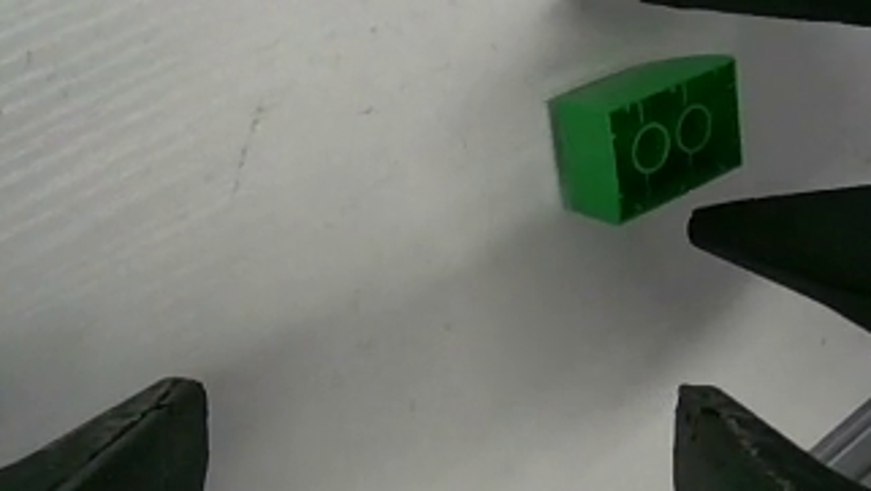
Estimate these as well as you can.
**Question:** Test: the small green brick at column 647, row 134 width greater than 3 in? Reply YES or NO.
**Answer:** NO

